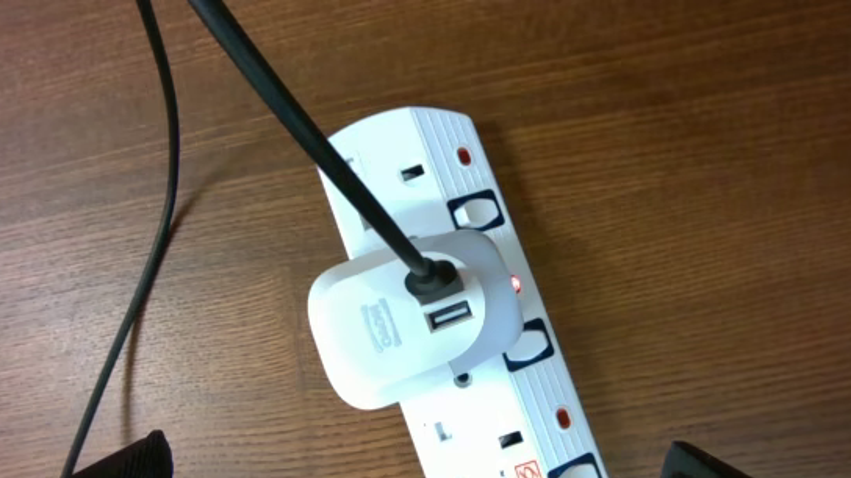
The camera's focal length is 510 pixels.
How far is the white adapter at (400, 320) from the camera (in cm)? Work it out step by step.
Actual size ≈ 6.6 cm
Opposite edges: (319, 349), (510, 282)
Apparent size = √((510 − 319)² + (349 − 282)²) = 202 px
Distance from the camera = focal length × actual size / apparent size = 510 × 6.6 / 202 = 16.7 cm
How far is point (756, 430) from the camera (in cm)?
20.3
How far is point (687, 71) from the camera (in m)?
0.22
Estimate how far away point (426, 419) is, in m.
0.19
